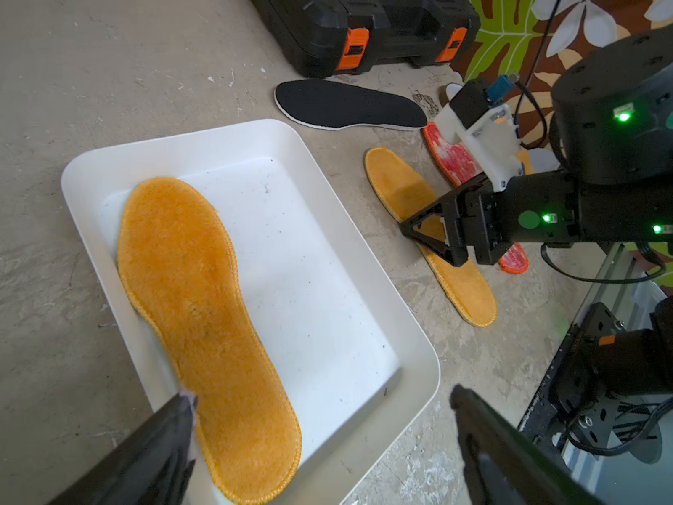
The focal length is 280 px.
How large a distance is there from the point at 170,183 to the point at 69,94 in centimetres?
12.8

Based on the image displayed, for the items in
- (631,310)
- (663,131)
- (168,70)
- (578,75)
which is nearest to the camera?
(663,131)

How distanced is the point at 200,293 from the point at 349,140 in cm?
25.7

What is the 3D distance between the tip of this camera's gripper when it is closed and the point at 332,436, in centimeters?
14.8

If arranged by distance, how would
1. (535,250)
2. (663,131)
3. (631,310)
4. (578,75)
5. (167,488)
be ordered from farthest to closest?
(631,310)
(535,250)
(578,75)
(663,131)
(167,488)

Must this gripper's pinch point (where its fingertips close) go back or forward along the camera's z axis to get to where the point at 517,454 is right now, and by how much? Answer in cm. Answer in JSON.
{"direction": "back", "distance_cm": 2.7}

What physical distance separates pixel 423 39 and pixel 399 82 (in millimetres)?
63

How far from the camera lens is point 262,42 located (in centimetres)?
37.7

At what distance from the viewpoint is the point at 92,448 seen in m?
0.166

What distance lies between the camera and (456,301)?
318 millimetres

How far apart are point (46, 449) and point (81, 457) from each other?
0.061 feet

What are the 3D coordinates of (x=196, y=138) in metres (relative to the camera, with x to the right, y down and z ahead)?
(-0.118, -0.090, 0.233)

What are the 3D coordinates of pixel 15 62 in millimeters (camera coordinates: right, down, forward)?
(-281, -156, 236)

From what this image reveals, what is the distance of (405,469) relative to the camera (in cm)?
23.1

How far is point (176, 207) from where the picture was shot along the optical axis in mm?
226

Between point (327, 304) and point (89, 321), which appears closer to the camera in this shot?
point (89, 321)

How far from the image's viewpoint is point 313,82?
0.372m

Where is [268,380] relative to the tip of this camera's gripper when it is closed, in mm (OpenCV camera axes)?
(-47, 38, 109)

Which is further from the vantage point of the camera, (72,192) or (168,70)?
(168,70)

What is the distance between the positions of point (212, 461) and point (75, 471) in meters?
0.074

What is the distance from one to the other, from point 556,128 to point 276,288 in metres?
0.227

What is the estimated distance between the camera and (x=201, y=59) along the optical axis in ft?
1.055

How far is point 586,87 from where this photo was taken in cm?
16.5

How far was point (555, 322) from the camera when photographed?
38.0cm

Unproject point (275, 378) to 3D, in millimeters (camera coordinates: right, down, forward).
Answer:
(-46, 87, 209)

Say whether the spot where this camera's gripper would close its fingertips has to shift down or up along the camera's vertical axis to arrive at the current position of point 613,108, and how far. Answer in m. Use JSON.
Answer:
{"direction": "up", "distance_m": 0.119}

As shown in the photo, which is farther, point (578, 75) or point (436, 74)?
point (436, 74)
